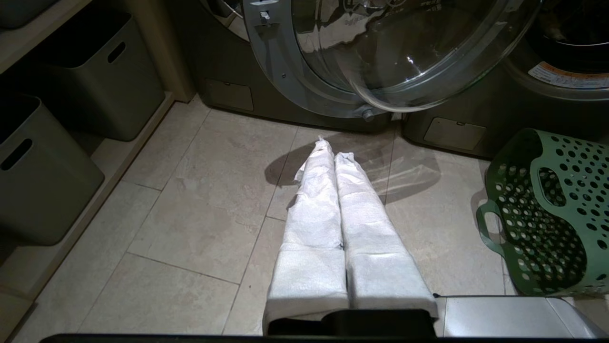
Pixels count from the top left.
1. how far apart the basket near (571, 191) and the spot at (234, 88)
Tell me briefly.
My estimate is 39.4 inches.
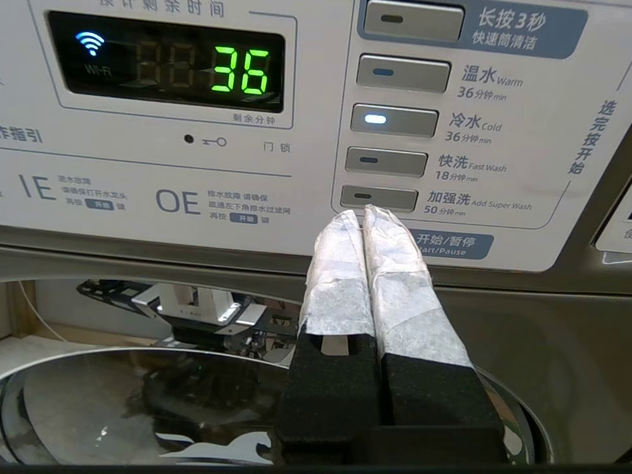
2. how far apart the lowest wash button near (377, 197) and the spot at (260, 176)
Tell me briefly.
My estimate is 1.6 inches.
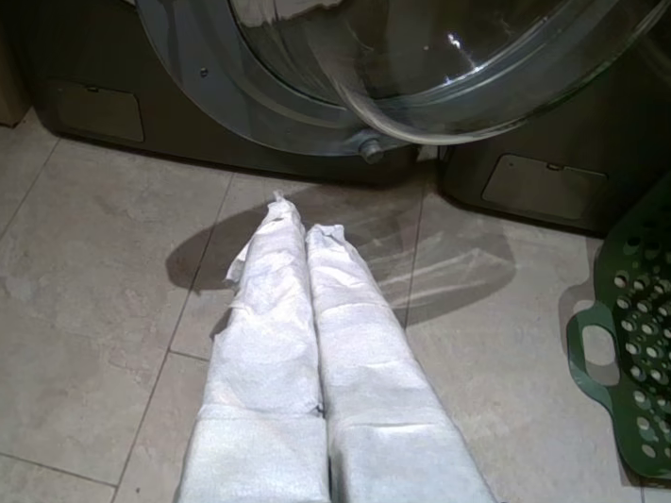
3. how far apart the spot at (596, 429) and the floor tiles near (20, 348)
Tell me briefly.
My estimate is 34.8 inches.
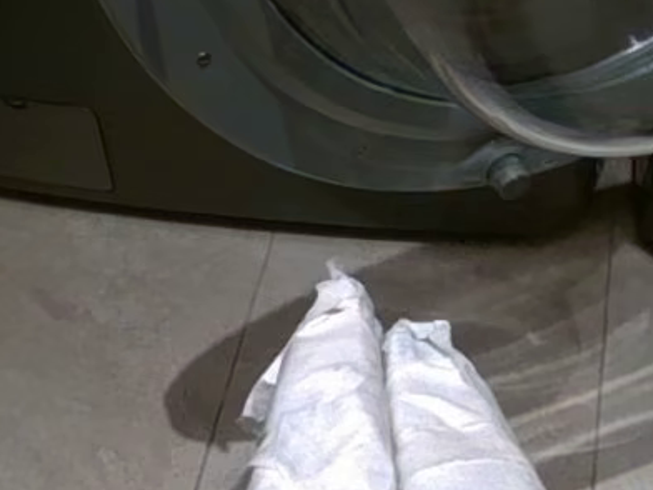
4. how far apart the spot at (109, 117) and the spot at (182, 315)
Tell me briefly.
My estimate is 8.4 inches.
